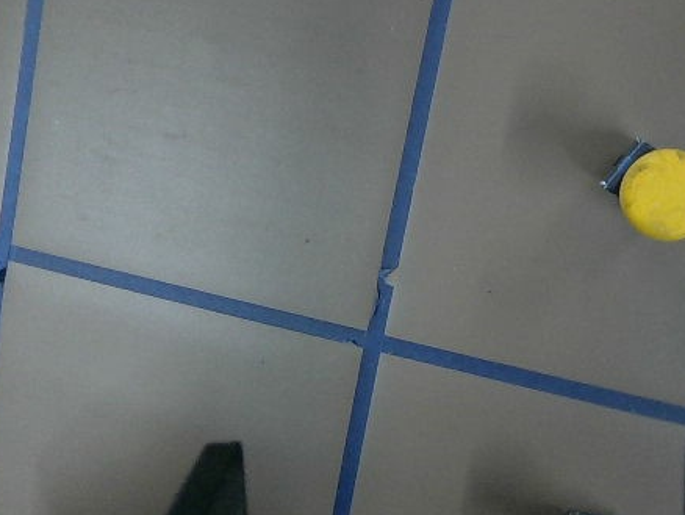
Need the left-right offset of the yellow button wrt the fingertips.
right: 9.7 centimetres
In this camera frame, is the yellow button above or below where the gripper is pointing, i.e. should it move up or down?
up
The yellow button: still ahead of the fingertips after they advance 26 centimetres in the direction they face? True or false?
false
